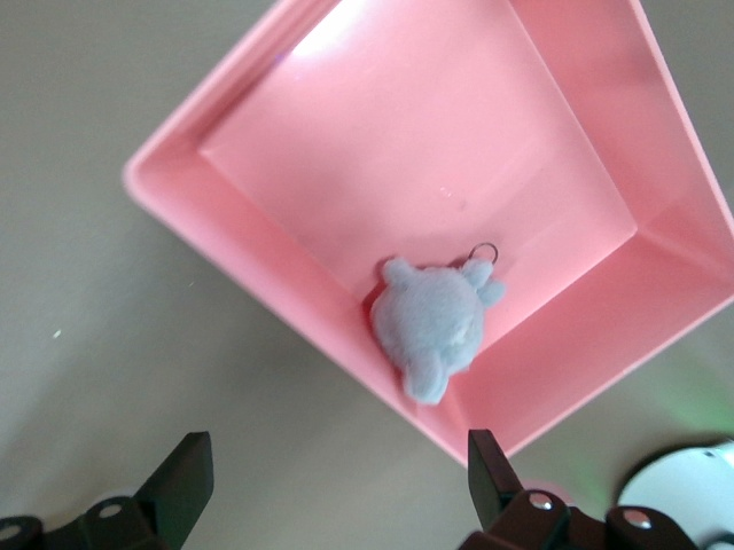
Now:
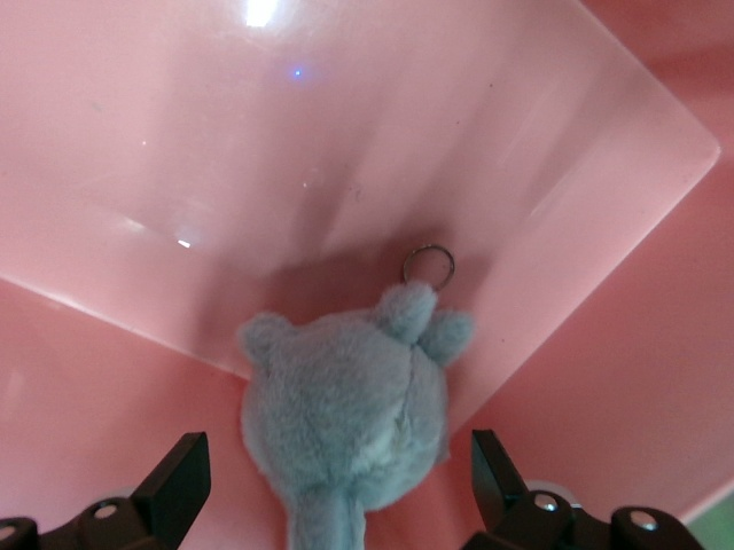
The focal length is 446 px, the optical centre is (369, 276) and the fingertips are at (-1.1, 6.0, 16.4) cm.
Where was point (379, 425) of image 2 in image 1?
[464, 322]
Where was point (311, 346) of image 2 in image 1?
[432, 278]
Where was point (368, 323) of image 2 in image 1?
[459, 274]
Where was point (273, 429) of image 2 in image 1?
[407, 316]
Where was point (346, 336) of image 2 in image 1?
[450, 277]
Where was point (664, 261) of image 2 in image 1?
[601, 280]
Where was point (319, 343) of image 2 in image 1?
[436, 277]
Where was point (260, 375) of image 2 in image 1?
[400, 289]
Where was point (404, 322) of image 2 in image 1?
[476, 278]
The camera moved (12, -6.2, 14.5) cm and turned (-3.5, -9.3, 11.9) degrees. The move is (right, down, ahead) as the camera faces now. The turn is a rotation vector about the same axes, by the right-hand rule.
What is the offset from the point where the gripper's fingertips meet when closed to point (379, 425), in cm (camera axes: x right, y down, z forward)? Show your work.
In image 1: (464, 322)
Lens distortion: small
Corrected for the turn = (464, 322) rotated by (3.5, 9.3, -11.9) degrees = (547, 267)
Shift in x = 547 - 379 = 168 px
Pixels from centre = 547 - 369 = 178 px
Depth = (focal length · move right - pixels from centre · move ahead) / shift = (446 · 12 - 178 · 14.5) / 168 = (5352 - 2581) / 168 = 2771 / 168 = 16.5 cm
Right of the camera = (x - centre x) · depth / focal length = (379 - 369) · 16.5 / 446 = 0.4 cm
Down from the camera = (y - centre y) · depth / focal length = (425 - 276) · 16.5 / 446 = 5.5 cm
Offset = (right, down, depth) - fingertips = (0.4, 5.5, 16.5) - (-1.1, 6.0, 16.4) = (1.5, -0.5, 0.1) cm
Would closing now pinch that exact spot? yes
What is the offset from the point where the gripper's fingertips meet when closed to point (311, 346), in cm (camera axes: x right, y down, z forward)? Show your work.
In image 1: (432, 278)
Lens distortion: small
Corrected for the turn = (432, 278) rotated by (3.5, 9.3, -11.9) degrees = (504, 229)
Shift in x = 504 - 311 = 193 px
Pixels from centre = 504 - 369 = 135 px
Depth = (focal length · move right - pixels from centre · move ahead) / shift = (446 · 12 - 135 · 14.5) / 193 = (5352 - 1957.5) / 193 = 3394.5 / 193 = 17.6 cm
Right of the camera = (x - centre x) · depth / focal length = (311 - 369) · 17.6 / 446 = -2.3 cm
Down from the camera = (y - centre y) · depth / focal length = (346 - 276) · 17.6 / 446 = 2.8 cm
Offset = (right, down, depth) - fingertips = (-2.3, 2.8, 17.6) - (-1.1, 6.0, 16.4) = (-1.2, -3.2, 1.2) cm
Would closing now pinch that exact spot? no
